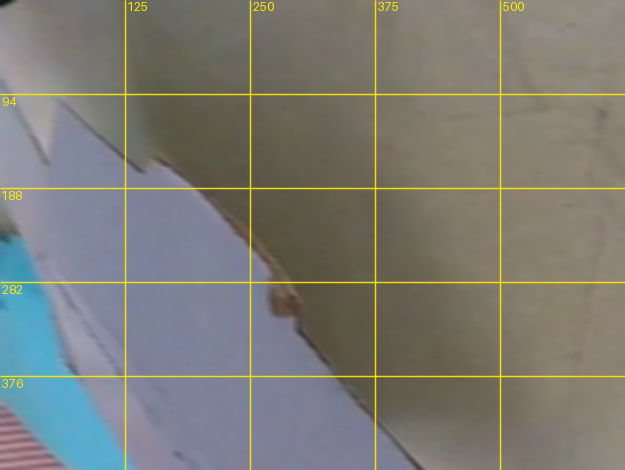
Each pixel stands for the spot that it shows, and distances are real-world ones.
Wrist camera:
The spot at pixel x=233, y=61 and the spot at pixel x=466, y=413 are 6 inches apart.
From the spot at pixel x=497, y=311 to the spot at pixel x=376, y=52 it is 4 inches.
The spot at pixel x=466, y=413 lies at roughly 14 inches from the camera.
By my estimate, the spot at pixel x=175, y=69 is 13 inches from the camera.
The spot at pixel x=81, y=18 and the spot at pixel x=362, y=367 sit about 7 inches from each other.
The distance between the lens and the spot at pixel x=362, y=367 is 15 inches.
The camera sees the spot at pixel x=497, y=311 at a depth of 12 inches.
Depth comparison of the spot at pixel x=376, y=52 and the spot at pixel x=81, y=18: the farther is the spot at pixel x=81, y=18.
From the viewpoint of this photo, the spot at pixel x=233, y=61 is 12 inches away.
